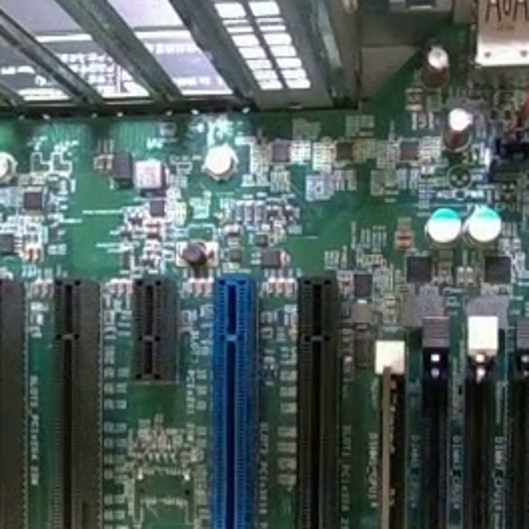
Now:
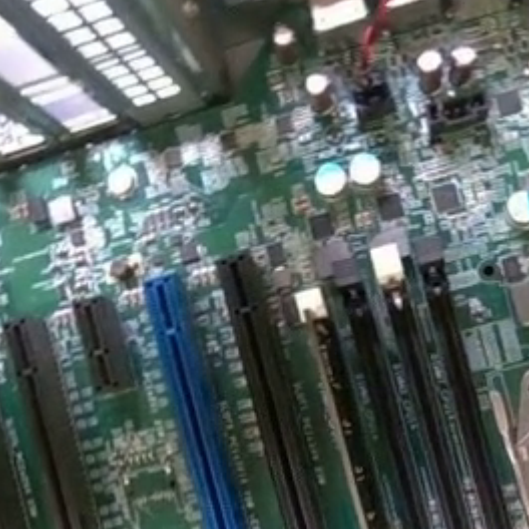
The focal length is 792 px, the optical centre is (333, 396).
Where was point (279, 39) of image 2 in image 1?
[433, 60]
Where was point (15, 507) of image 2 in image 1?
[16, 470]
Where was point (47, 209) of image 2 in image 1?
[133, 168]
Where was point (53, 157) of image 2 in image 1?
[154, 114]
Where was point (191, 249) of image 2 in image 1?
[274, 254]
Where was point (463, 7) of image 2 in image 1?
out of view
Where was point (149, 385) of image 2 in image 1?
[191, 384]
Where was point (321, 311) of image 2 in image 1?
[400, 366]
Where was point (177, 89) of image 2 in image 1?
[308, 82]
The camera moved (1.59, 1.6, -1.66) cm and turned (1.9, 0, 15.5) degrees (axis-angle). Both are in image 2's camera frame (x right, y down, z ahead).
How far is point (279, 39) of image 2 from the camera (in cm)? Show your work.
In image 1: (433, 60)
Lens distortion: small
Without the rotation = (433, 60) rotated by (-1.9, 0, -15.5) degrees = (343, 76)
Disparity in x = 343 - 279 = 64 px
Pixels from centre = 343 - 333 = 10 px
Depth = (focal length * move right - pixels from centre * move ahead) / disparity = (792 * 1.59 - 10 * (-1.66)) / 64 = (1259.28 - (-16.6)) / 64 = 1275.88 / 64 = 19.9 cm
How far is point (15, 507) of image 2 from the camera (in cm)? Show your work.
In image 1: (16, 470)
Lens distortion: small
Without the rotation = (16, 470) rotated by (-1.9, 0, -15.5) degrees = (49, 579)
Disparity in y = 579 - 507 = 72 px
Pixels from centre = 579 - 396 = 183 px
Depth = (focal length * move down - pixels from centre * move ahead) / disparity = (792 * 1.6 - 183 * (-1.66)) / 72 = (1267.2 - (-303.78)) / 72 = 1570.98 / 72 = 21.8 cm
